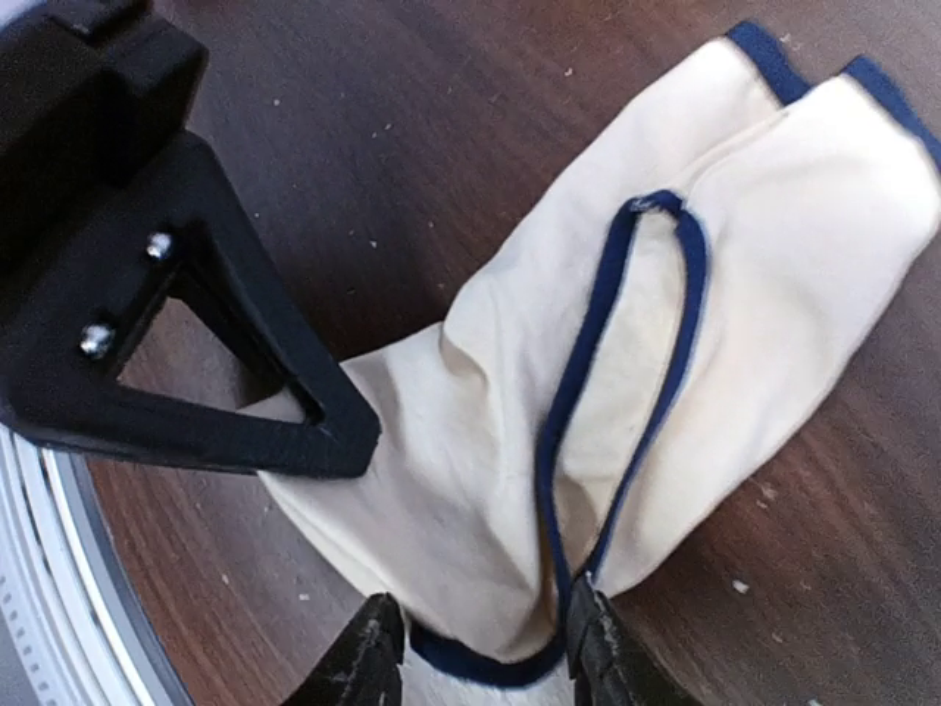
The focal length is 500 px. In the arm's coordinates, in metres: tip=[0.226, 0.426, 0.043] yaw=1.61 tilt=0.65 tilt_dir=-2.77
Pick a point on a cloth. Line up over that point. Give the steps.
Cloth: pixel (804, 190)
Going straight down, the gripper lands at: (506, 589)
Error right in the image ≈ 0.088 m
Error up in the image ≈ 0.102 m
Image right, in the arm's axes = (cos(yaw), sin(yaw)) = (cos(1.61), sin(1.61)) = (-0.039, 0.999)
Image up, in the arm's axes = (-sin(yaw), cos(yaw)) = (-0.999, -0.039)
Move = error right × image right + error up × image up = 0.088 × (-0.039, 0.999) + 0.102 × (-0.999, -0.039) = (-0.105, 0.084) m
Goal = tip + move = (0.226, 0.426) + (-0.105, 0.084) = (0.121, 0.510) m
Distance to move = √((-0.105)² + 0.084²) = 0.134 m
Lined up to begin with (within 0.02 m)? 0.134 ≥ 0.02, so no
